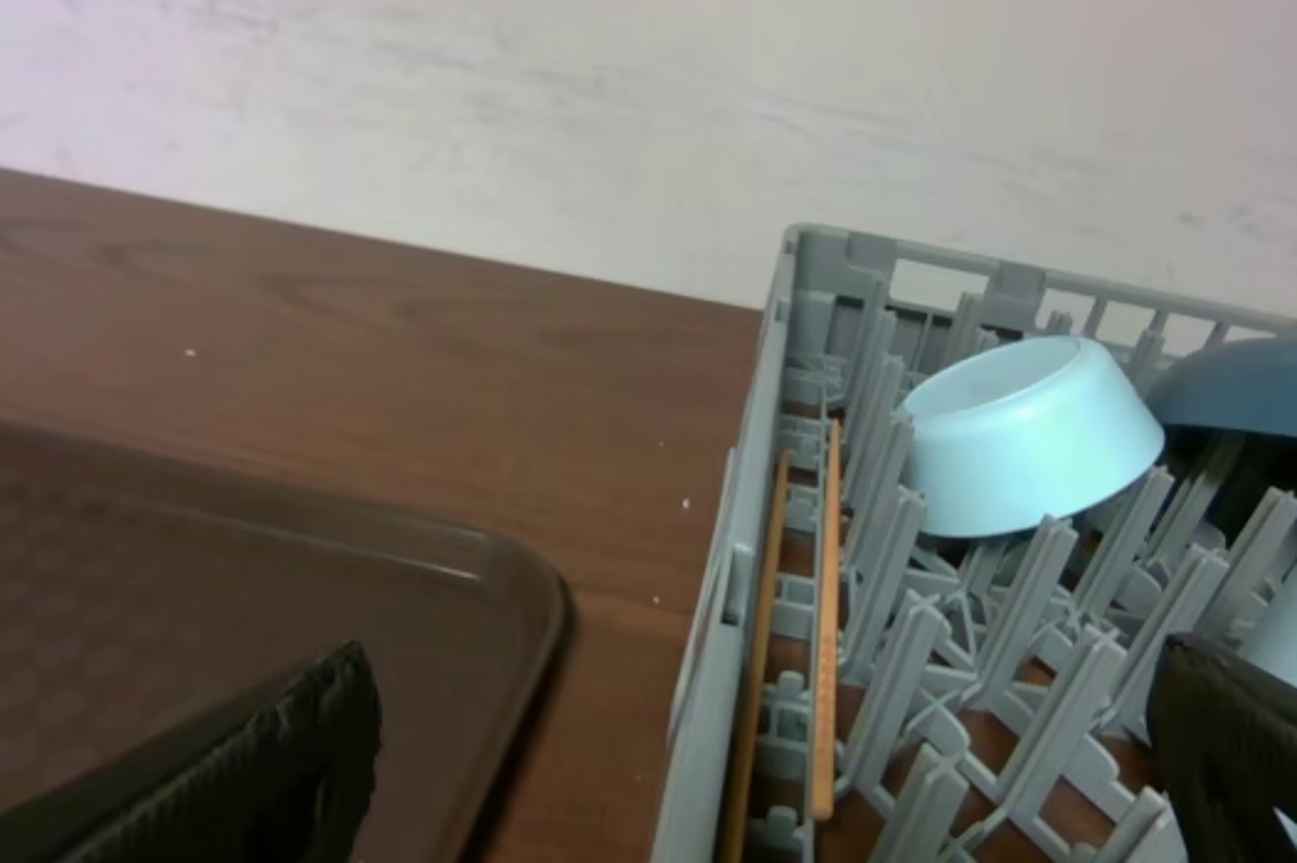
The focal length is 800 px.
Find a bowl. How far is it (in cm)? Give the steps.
Pixel: (1039, 432)
Endpoints: (906, 473), (1138, 396)
Apparent size = √((1138 - 906)² + (473 - 396)²) = 244 px
Actual size ≈ 9.9 cm
Distance = focal length · actual size / apparent size = 800 · 9.9 / 244 = 32.5 cm
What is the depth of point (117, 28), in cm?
55.9
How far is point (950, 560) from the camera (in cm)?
37.0
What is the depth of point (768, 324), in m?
0.360
